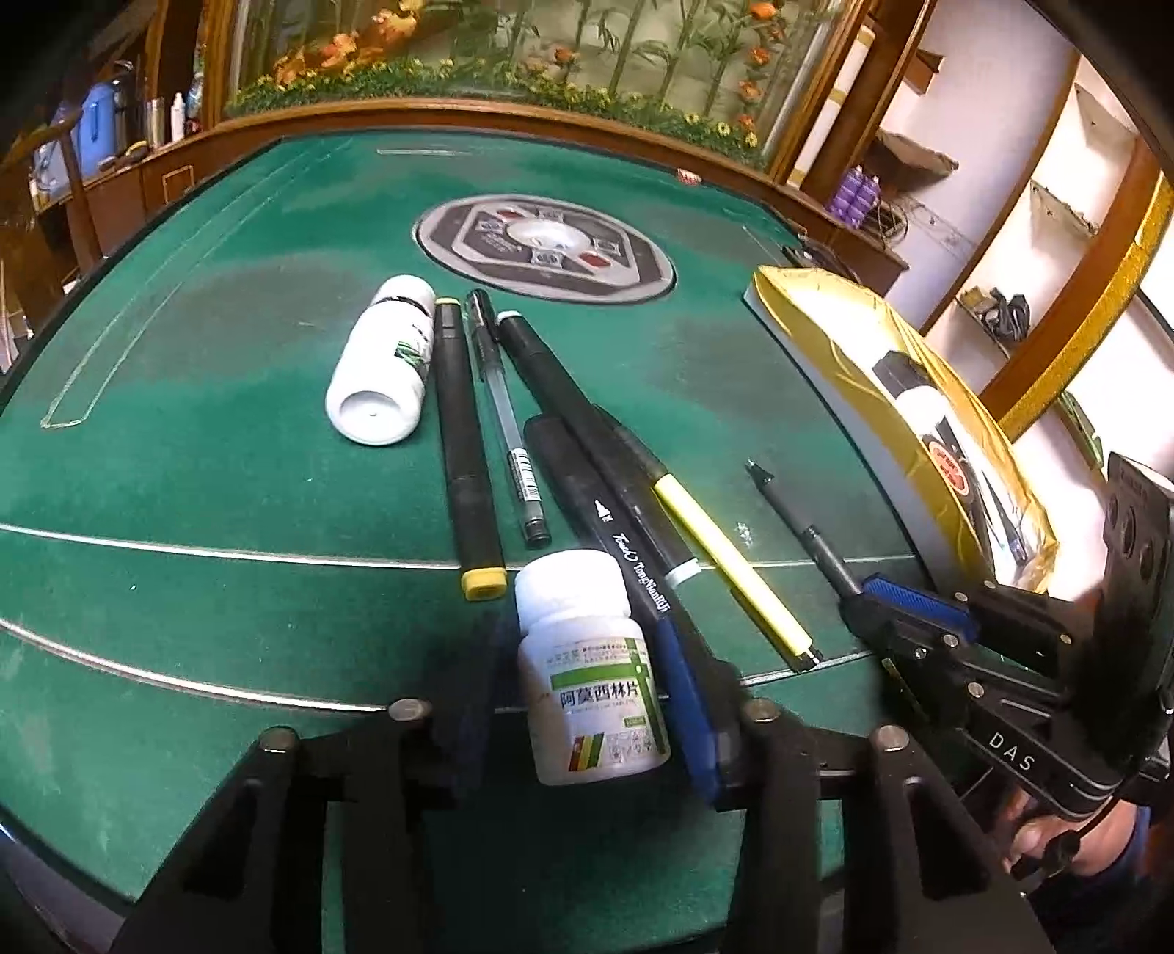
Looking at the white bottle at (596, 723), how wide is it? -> 3.3 centimetres
